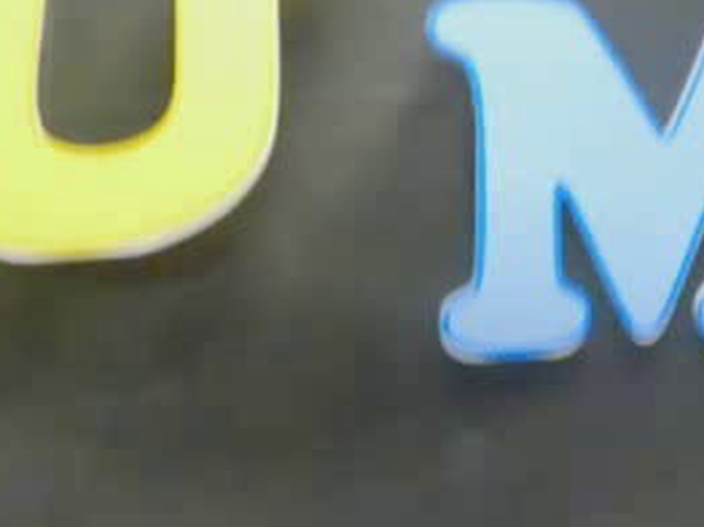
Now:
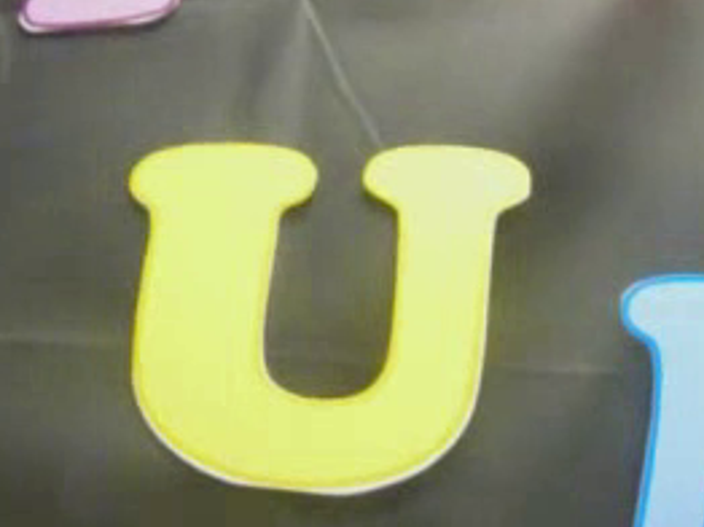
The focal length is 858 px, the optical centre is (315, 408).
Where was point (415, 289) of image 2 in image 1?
[197, 25]
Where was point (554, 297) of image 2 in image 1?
[354, 33]
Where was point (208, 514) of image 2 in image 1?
[1, 313]
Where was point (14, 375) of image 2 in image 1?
out of view
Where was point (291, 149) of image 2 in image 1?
out of view
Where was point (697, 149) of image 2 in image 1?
out of view
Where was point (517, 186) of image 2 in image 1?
out of view
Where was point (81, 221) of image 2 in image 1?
out of view
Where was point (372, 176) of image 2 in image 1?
out of view
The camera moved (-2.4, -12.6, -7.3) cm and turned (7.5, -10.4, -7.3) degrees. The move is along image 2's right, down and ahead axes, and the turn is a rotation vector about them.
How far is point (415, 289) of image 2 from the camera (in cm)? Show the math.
Match in image 1: (197, 25)
Lens distortion: too large to triangulate
Depth by eye ≈ 69.3 cm
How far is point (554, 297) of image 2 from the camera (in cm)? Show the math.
Match in image 1: (354, 33)
Lens distortion: too large to triangulate
Depth by eye ≈ 67.8 cm
